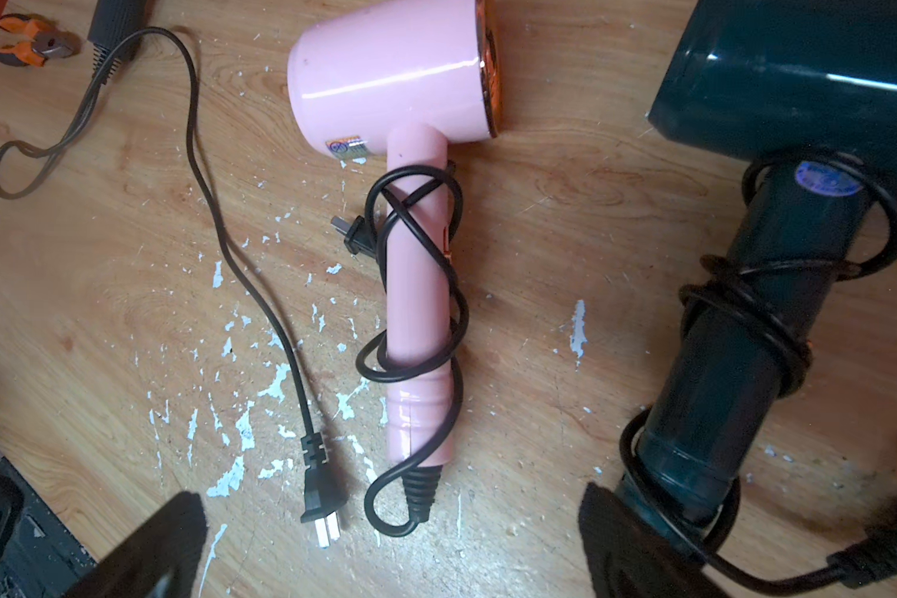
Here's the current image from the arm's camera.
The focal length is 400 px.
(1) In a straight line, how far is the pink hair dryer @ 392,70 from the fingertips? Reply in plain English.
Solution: The distance separating the pink hair dryer @ 392,70 from the fingertips is 18.5 centimeters.
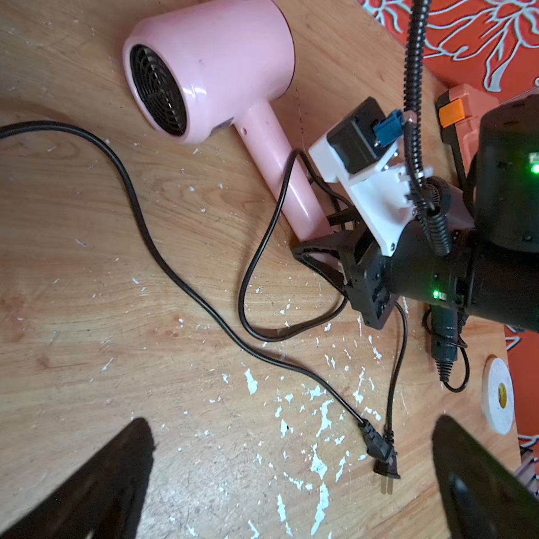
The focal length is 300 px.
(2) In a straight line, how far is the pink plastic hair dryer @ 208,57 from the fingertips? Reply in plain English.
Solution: The distance separating the pink plastic hair dryer @ 208,57 from the fingertips is 20.8 centimeters.
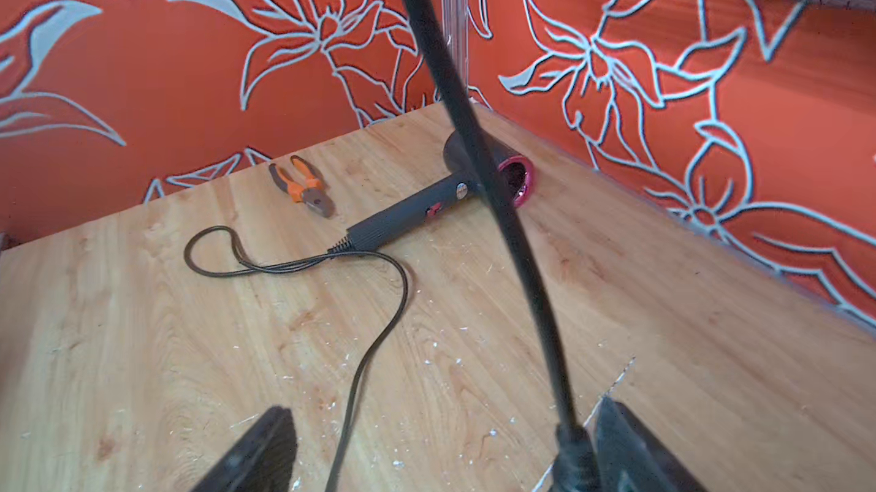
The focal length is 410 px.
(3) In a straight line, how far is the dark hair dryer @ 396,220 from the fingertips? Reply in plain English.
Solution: The distance separating the dark hair dryer @ 396,220 from the fingertips is 39.1 centimeters.
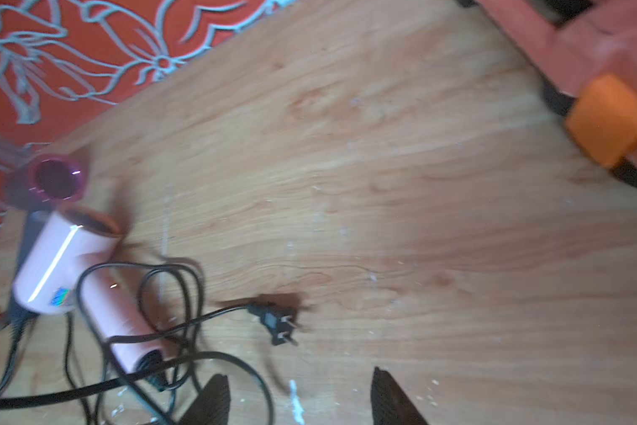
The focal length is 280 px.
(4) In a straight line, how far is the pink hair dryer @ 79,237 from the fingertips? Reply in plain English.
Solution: The distance separating the pink hair dryer @ 79,237 from the fingertips is 34.8 centimeters.
